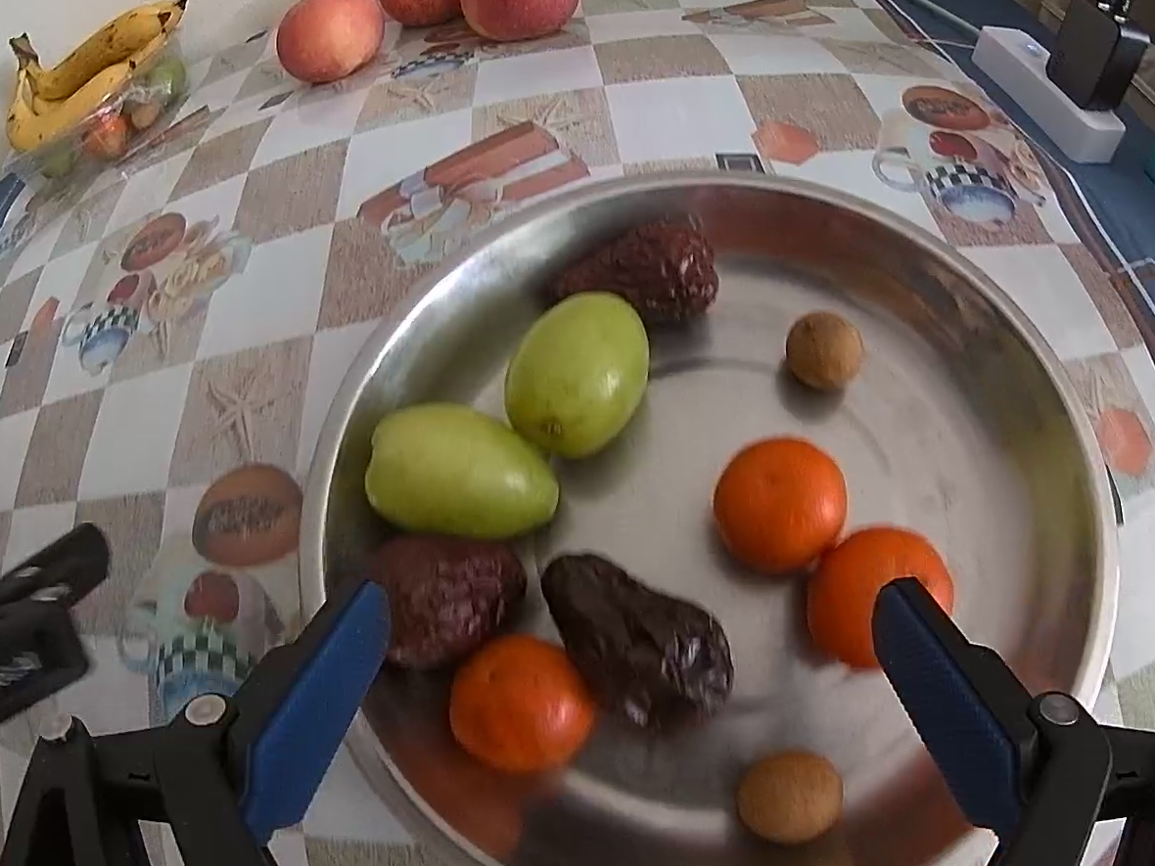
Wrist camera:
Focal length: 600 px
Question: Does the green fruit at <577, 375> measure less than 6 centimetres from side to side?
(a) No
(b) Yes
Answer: b

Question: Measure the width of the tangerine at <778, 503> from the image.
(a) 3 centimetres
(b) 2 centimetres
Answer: a

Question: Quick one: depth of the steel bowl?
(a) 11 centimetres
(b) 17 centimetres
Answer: b

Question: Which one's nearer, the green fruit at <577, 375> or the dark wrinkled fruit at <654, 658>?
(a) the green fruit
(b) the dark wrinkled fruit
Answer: b

